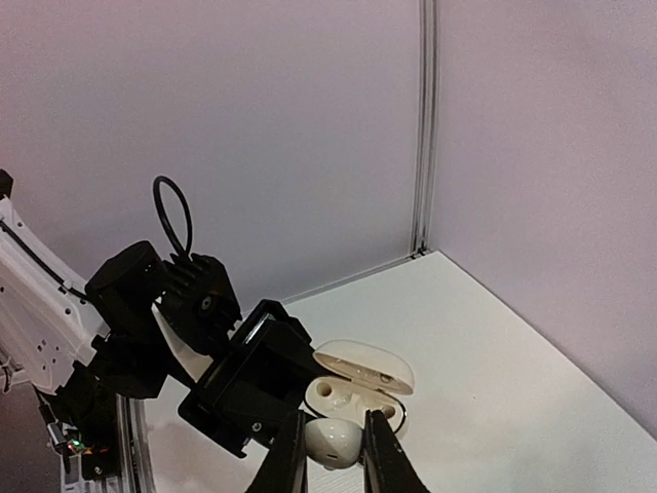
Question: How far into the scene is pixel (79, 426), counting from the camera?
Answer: Somewhere near 36.9 centimetres.

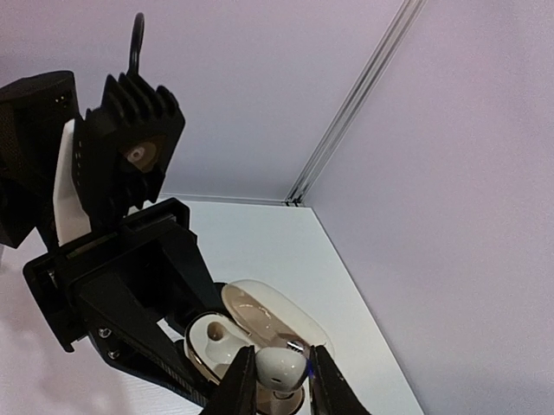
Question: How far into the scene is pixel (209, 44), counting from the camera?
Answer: Somewhere near 45.7 centimetres.

